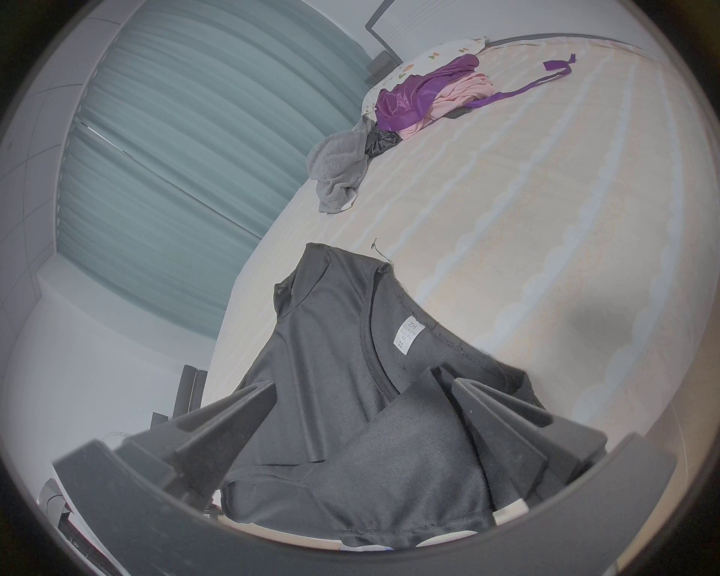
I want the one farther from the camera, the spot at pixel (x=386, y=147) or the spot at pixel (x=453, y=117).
spot at pixel (x=386, y=147)
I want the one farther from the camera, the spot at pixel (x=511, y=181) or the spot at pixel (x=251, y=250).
spot at pixel (x=251, y=250)
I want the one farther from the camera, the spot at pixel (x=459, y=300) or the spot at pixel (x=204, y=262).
spot at pixel (x=204, y=262)
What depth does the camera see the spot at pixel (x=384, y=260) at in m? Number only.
0.240
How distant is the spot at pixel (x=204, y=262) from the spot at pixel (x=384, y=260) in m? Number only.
2.026
